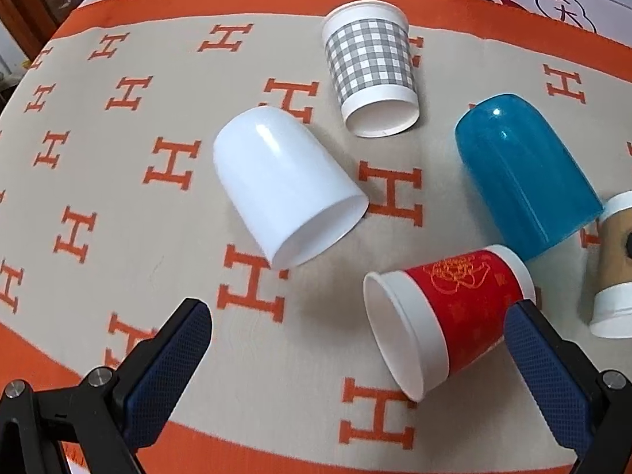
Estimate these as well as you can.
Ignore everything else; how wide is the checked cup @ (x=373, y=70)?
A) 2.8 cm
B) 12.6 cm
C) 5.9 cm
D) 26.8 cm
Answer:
C)
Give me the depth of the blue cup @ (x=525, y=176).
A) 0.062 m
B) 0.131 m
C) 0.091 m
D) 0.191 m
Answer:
D)
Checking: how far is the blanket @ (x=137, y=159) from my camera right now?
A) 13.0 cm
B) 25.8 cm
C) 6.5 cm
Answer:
B)
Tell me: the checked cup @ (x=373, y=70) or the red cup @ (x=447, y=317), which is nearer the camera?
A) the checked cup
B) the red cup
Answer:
B)
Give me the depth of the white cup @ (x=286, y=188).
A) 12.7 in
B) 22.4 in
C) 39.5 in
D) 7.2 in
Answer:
D)
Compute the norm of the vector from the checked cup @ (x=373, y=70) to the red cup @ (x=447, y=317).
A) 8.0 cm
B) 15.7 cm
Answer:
B)
